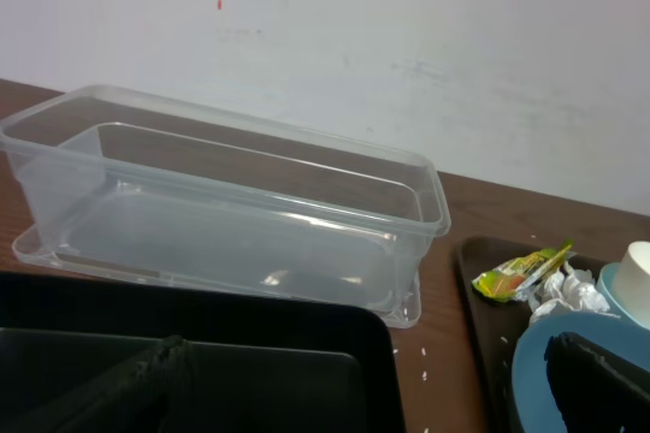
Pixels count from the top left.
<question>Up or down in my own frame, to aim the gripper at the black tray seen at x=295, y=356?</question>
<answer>down</answer>
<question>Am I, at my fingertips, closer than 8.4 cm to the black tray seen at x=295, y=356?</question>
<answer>no</answer>
